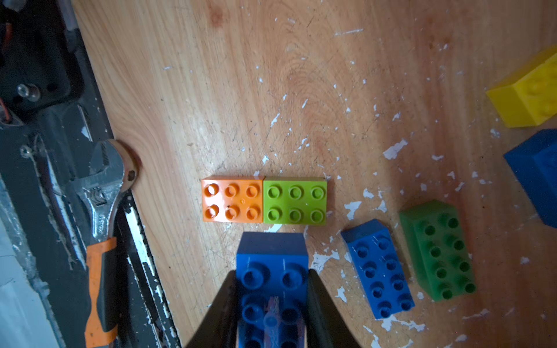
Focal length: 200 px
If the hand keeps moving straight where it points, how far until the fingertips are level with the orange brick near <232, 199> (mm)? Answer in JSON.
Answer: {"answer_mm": 64}
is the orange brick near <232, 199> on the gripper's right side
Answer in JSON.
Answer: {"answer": false}
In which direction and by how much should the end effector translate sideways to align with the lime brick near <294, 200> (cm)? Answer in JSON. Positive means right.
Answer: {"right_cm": 1.5}
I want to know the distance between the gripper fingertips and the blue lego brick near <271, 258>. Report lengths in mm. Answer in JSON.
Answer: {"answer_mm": 19}
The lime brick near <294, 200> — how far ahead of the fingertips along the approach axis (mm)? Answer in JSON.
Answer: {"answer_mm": 61}
